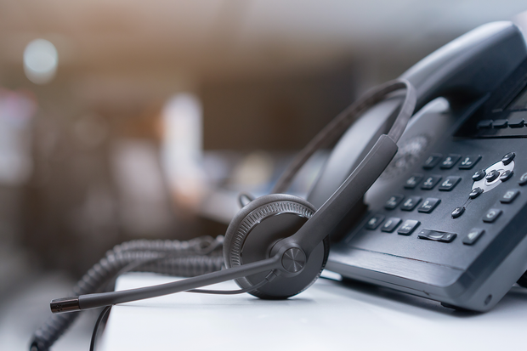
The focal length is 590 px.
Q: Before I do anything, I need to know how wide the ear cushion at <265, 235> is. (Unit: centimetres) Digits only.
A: 6.1
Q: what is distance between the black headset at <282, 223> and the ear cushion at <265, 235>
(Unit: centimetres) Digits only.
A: 1.2
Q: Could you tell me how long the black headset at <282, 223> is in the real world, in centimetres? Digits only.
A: 23.7
